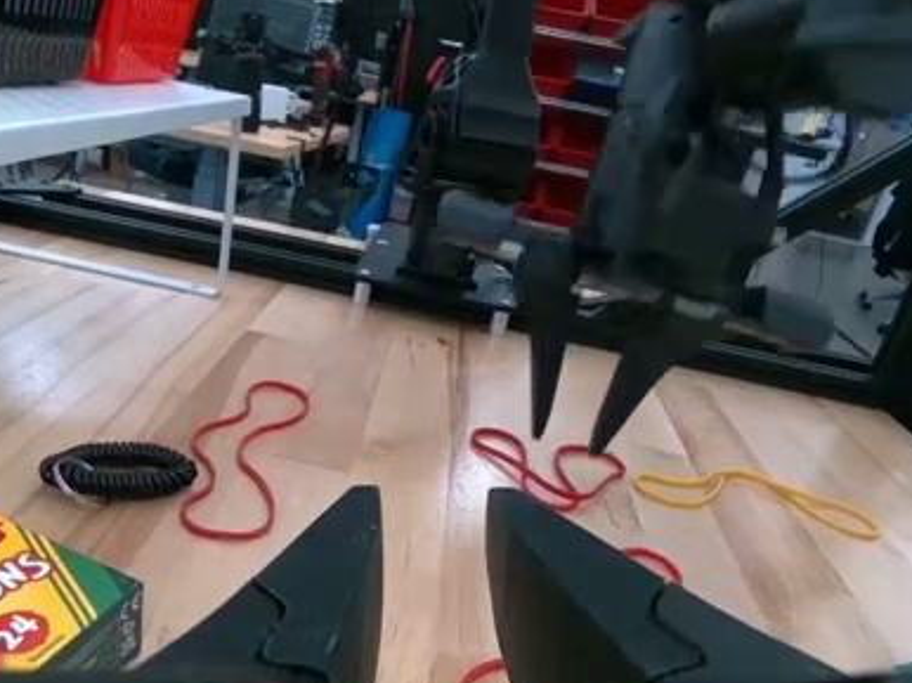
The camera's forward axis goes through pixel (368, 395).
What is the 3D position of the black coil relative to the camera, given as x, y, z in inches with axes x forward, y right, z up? (12.1, -3.9, -1.2)
